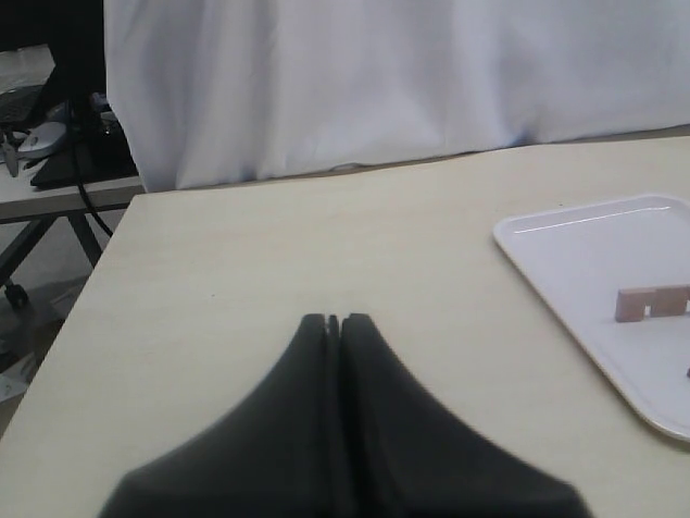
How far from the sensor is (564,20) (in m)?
0.598

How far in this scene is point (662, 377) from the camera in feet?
1.128

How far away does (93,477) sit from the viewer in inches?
13.53

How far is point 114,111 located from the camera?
25.13 inches

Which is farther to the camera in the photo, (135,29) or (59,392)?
(135,29)

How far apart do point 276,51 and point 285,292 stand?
0.290 meters

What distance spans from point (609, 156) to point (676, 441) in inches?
16.46

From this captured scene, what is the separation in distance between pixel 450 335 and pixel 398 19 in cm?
37.5

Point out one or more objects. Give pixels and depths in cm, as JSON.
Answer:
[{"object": "tray", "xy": [574, 271], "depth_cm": 45.0}]

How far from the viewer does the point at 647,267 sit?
0.442 meters

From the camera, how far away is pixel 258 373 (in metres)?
0.404

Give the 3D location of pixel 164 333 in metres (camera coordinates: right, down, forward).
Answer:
(-0.152, 0.063, 0.457)

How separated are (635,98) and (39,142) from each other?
82.8 centimetres

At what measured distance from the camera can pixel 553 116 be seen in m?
0.664

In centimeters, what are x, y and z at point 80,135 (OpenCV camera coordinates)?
(-39.5, -18.5, 79.9)

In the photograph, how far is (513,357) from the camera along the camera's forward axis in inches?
14.97

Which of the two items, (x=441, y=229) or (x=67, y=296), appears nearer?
(x=441, y=229)

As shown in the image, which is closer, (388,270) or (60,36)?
(388,270)
